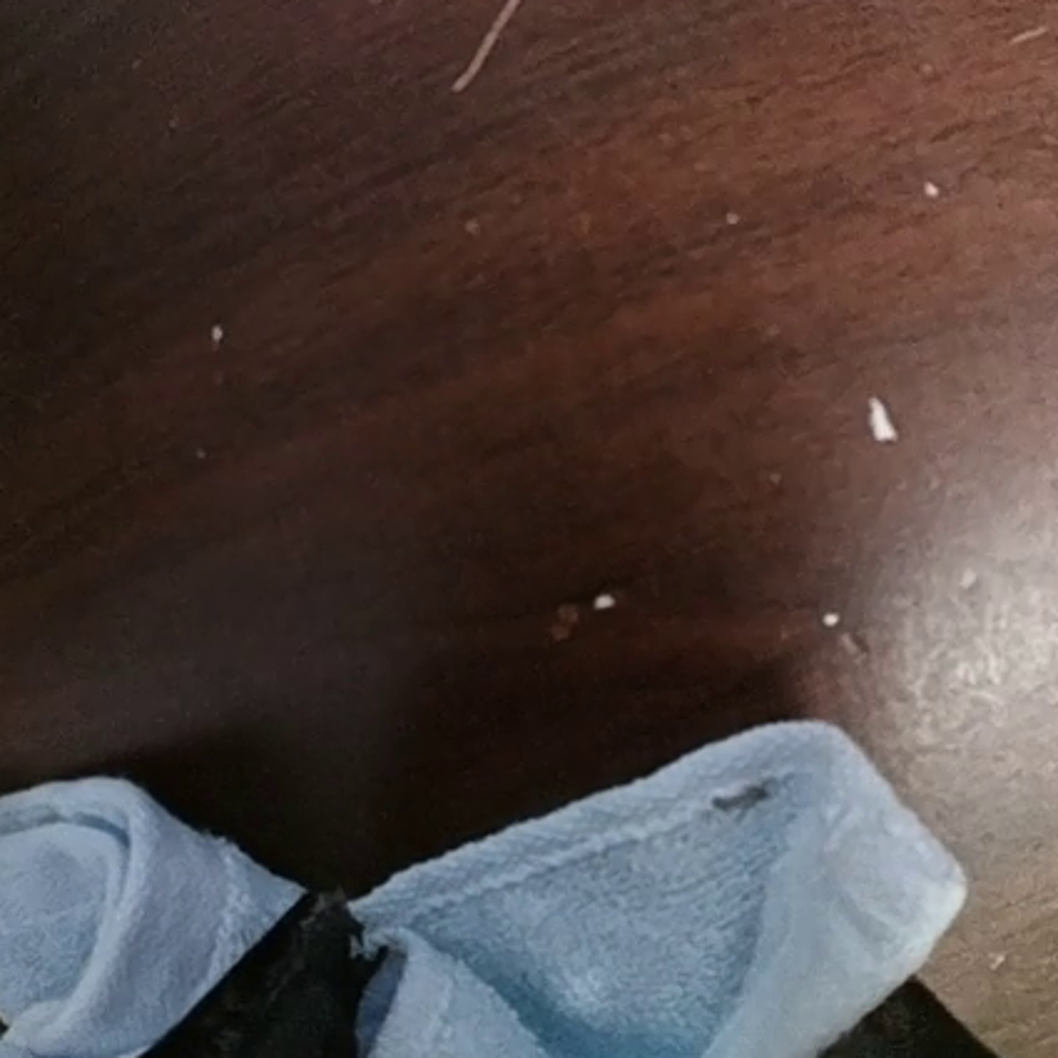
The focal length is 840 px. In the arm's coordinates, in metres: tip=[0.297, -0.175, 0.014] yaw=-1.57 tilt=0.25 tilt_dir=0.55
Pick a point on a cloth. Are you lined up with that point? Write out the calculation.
Cloth: at (695, 924)
Going straight down, the gripper lands at: (567, 941)
Gap right in the picture ≈ 0.015 m
Gap up in the picture ≈ 0.008 m
Picture right, in the arm's axes = (cos(yaw), sin(yaw)) = (cos(-1.57), sin(-1.57)) = (0.001, -1.000)
Picture up, in the arm's axes = (-sin(yaw), cos(yaw)) = (1.000, 0.001)
Move = gap right · picture right + gap up · picture up = 0.015 · (0.001, -1.000) + 0.008 · (1.000, 0.001) = (0.008, -0.015) m
Target = tip + move = (0.297, -0.175) + (0.008, -0.015) = (0.305, -0.190) m
Length of the move = √(0.008² + (-0.015)²) = 0.017 m
Lined up (within 0.02 m)? 0.017 < 0.02, so yes
